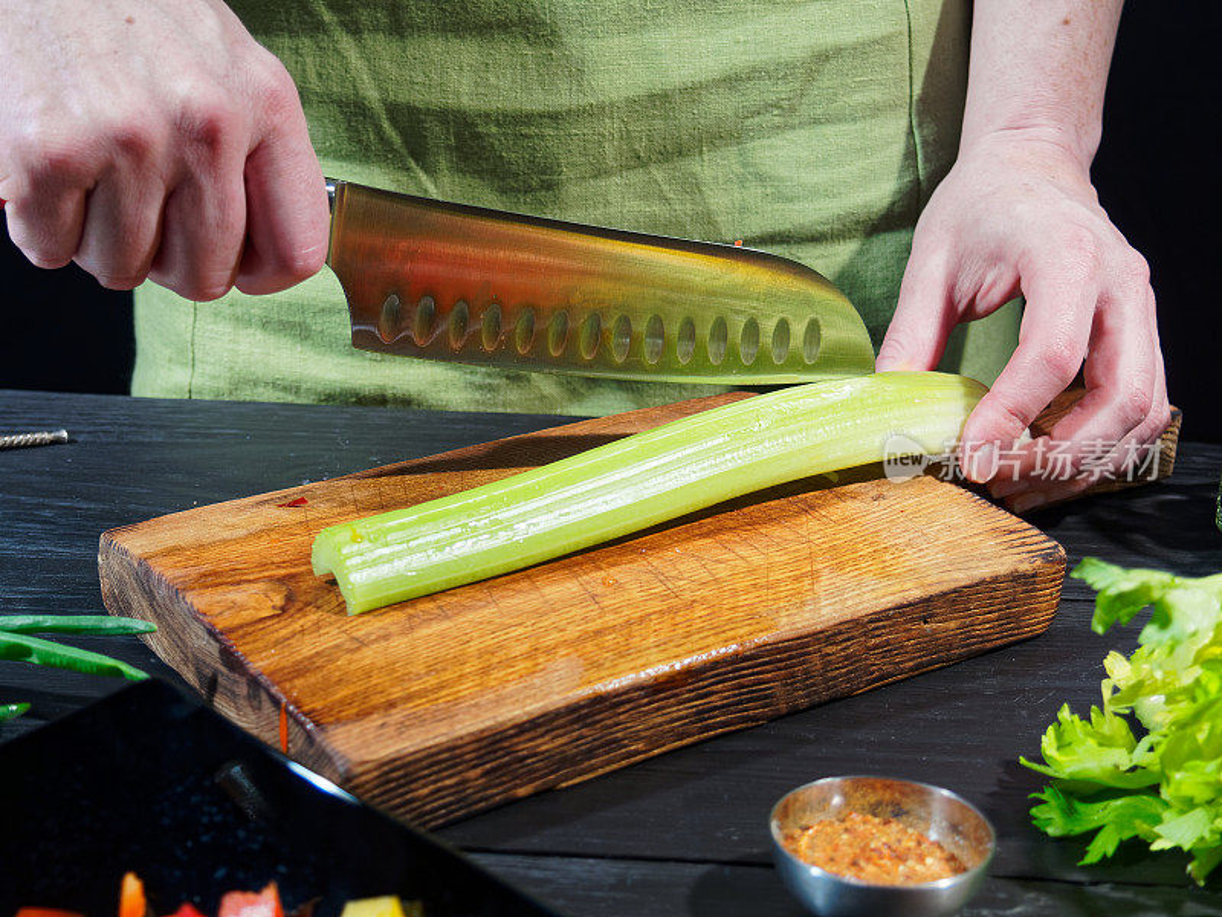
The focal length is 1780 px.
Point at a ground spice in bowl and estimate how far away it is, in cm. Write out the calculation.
Position in the image: (872, 850)
Edges: (784, 836), (966, 867)
Size in pixels = sqrt((966 - 784)^2 + (867 - 836)^2) = 185 px
Real size ≈ 4.4 cm
Depth = focal length * real size / size in pixels = 1780 * 4.4 / 185 = 42.3 cm
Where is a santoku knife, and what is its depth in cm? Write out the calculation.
Position in the image: (579, 295)
Edges: (327, 259), (868, 341)
Size in pixels = sqrt((868 - 327)^2 + (341 - 259)^2) = 547 px
Real size ≈ 19.1 cm
Depth = focal length * real size / size in pixels = 1780 * 19.1 / 547 = 62.2 cm
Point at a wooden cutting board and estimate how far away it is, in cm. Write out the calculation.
Position in the image: (573, 624)
Edges: (153, 647), (1062, 578)
Size in pixels = sqrt((1062 - 153)^2 + (647 - 578)^2) = 912 px
Real size ≈ 26.4 cm
Depth = focal length * real size / size in pixels = 1780 * 26.4 / 912 = 51.5 cm
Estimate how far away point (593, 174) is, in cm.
77.1
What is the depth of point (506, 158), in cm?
76.6
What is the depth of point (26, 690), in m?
0.508
